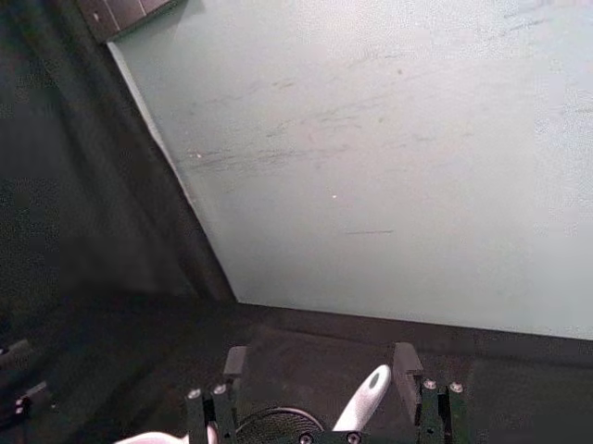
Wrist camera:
Point column 250, row 173 sits 85 cm from the camera.
Of the two, point column 299, row 426 and point column 318, row 223, the farther is point column 318, row 223.
Of point column 25, row 203 and point column 207, row 267, the camera is closer to point column 25, row 203.
Point column 25, row 203 lies at a distance from point column 299, row 426 of about 81 cm.
Point column 437, row 238 lies at roughly 71 cm from the camera.
Along the camera's viewing axis, point column 190, row 87 is 80 cm out.
Point column 318, row 223 lies at a distance from point column 250, row 173 of about 19 cm.
